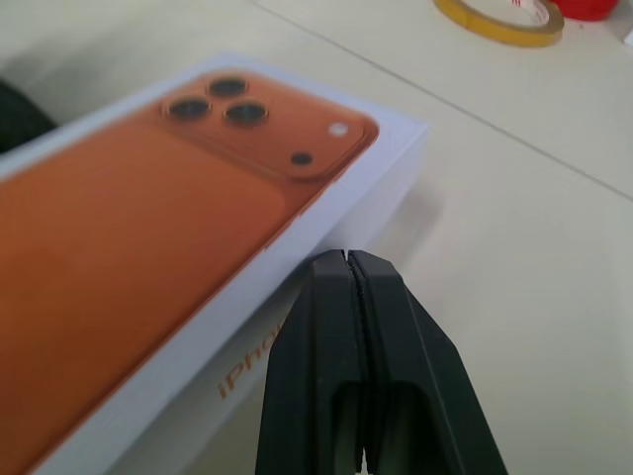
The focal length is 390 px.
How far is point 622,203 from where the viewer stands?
7.99 inches

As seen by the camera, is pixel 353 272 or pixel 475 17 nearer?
pixel 353 272

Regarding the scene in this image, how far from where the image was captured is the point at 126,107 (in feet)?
0.418

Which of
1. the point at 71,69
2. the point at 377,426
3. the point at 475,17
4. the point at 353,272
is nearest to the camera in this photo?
the point at 377,426

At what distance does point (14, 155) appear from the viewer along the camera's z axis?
0.362ft

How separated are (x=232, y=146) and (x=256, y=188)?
0.78 inches

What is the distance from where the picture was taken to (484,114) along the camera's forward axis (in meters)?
0.231

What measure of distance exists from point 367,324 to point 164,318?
0.135 feet

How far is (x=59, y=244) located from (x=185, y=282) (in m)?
0.032

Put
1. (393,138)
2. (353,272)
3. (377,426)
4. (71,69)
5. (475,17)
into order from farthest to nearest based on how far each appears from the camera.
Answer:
(475,17) → (71,69) → (393,138) → (353,272) → (377,426)

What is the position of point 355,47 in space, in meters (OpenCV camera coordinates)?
(0.029, -0.125, 0.255)

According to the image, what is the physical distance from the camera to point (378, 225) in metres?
0.131

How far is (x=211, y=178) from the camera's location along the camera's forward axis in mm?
107

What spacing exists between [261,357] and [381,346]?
45mm

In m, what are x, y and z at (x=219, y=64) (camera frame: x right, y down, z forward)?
(-0.035, -0.066, 0.148)

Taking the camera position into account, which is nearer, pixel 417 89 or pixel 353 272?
pixel 353 272

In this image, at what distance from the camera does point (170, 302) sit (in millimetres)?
81

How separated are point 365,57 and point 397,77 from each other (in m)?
0.026

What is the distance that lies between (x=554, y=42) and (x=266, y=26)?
0.232m

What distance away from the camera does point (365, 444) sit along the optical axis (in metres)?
0.064

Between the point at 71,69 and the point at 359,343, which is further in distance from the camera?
the point at 71,69

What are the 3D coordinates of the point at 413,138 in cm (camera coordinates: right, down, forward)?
(3.3, -3.2, 12.4)

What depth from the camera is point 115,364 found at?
0.237 ft
